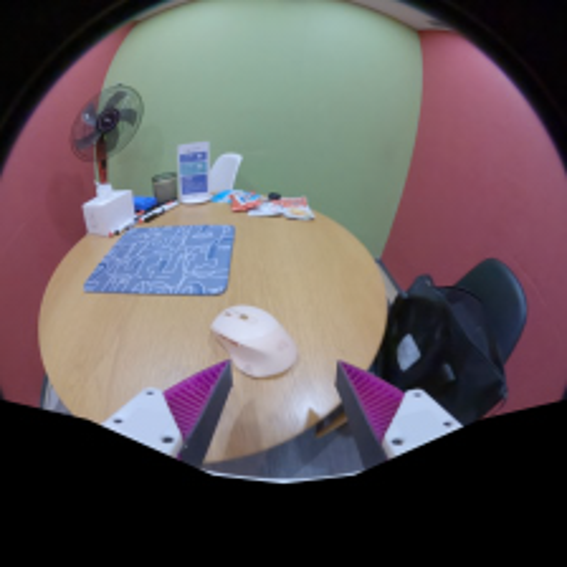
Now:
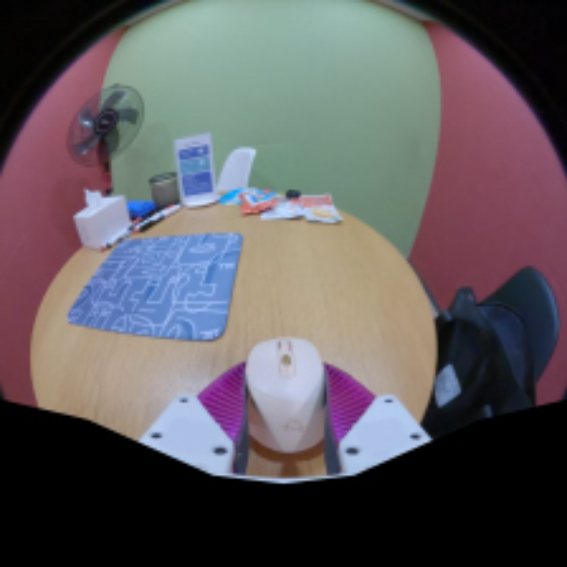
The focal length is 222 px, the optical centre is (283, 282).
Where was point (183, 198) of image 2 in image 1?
[181, 196]
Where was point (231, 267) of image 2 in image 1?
[228, 248]
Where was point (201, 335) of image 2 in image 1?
[209, 291]
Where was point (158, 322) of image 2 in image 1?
[173, 285]
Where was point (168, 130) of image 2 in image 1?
[161, 132]
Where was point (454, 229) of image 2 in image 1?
[424, 230]
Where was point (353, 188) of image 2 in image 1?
[328, 193]
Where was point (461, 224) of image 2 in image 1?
[431, 225]
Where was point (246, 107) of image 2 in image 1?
[235, 115]
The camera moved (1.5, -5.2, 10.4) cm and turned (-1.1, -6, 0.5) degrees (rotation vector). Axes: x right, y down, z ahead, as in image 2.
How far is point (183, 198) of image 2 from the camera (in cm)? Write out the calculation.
Same point in image 1: (181, 196)
Lens distortion: too large to triangulate
Depth ≈ 53.7 cm
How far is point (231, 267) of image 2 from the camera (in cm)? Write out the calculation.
Same point in image 1: (228, 248)
Lens distortion: small
Without the rotation = (228, 248) rotated by (1.1, 6, -0.5) degrees = (252, 245)
Disparity in y = 245 − 267 = -22 px
Pixels from centre = 245 − 282 = -37 px
Depth = (focal length × move down − pixels from centre × move ahead) / disparity = (222 × (-5.2) − (-37) × 10.4) / (-22) = (-1154.4 − (-384.8)) / (-22) = -769.6 / (-22) = 35.0 cm
